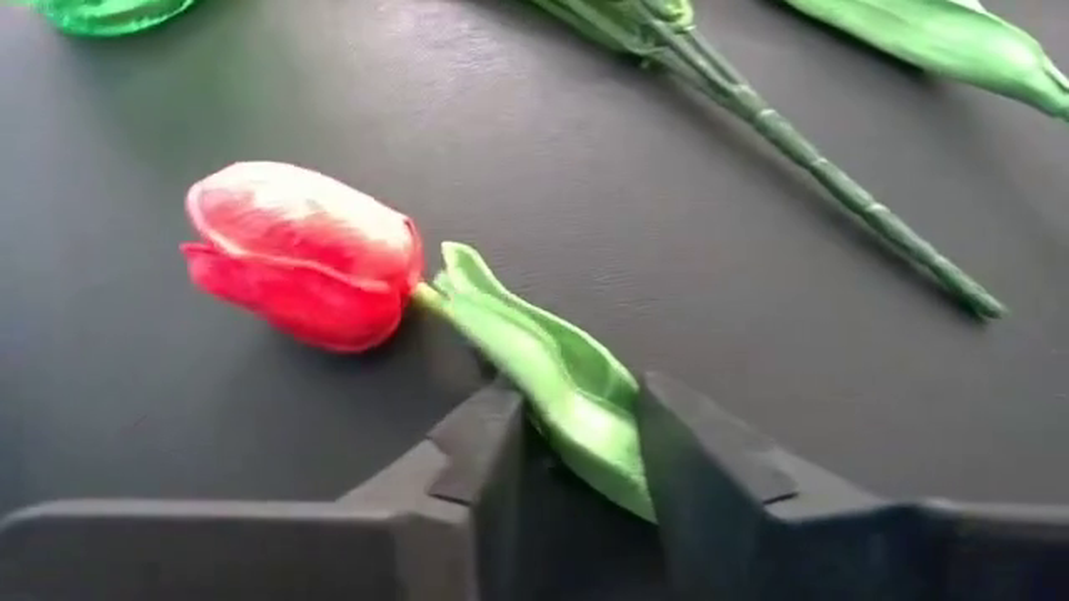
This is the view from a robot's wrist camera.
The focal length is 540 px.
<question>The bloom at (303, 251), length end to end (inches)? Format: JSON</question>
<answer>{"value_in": 1.8}</answer>
